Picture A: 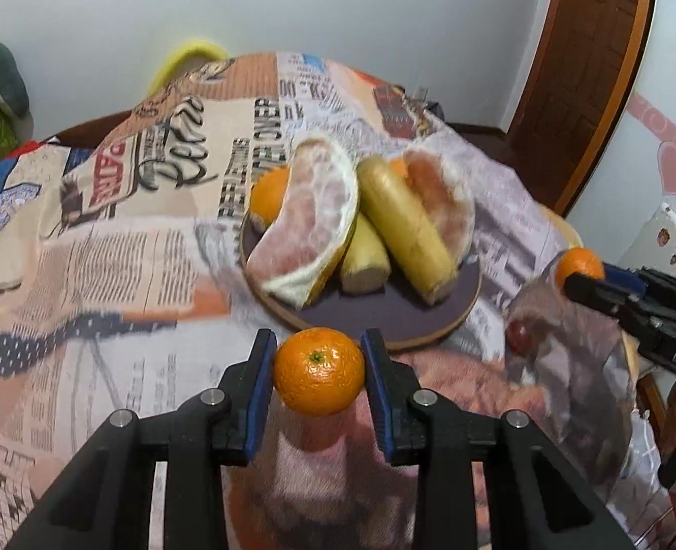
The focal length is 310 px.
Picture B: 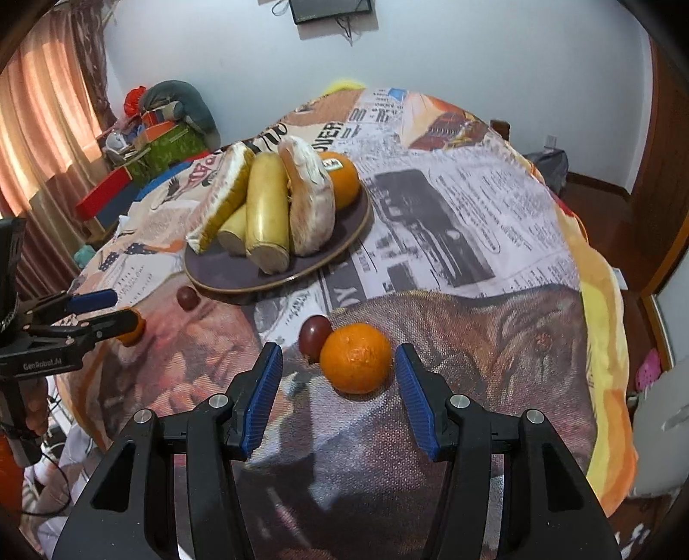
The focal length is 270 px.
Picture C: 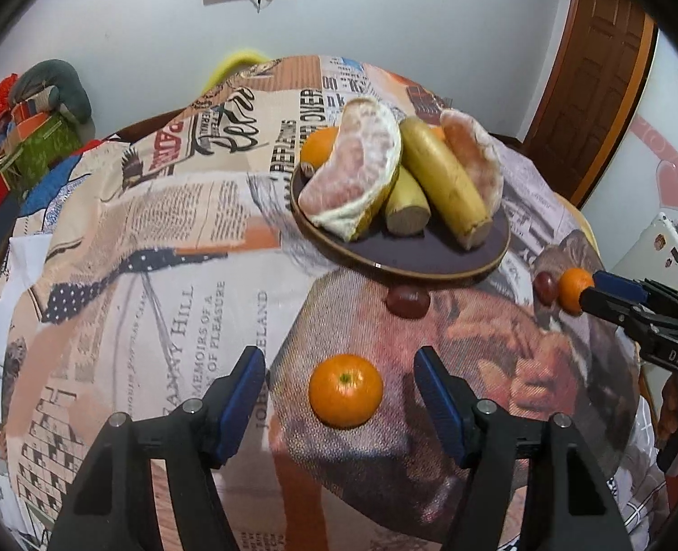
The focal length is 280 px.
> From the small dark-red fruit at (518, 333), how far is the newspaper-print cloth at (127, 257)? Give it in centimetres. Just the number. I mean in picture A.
29.9
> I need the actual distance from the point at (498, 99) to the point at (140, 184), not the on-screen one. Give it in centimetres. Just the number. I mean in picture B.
222.3
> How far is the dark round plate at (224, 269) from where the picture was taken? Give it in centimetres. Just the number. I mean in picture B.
22.5
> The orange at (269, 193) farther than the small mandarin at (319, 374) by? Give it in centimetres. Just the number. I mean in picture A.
11.5
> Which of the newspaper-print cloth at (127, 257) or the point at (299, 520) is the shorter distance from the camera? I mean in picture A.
point at (299, 520)
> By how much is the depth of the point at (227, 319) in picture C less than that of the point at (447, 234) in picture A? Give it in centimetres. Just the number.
7.9
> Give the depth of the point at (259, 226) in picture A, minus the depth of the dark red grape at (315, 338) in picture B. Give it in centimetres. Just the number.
6.9
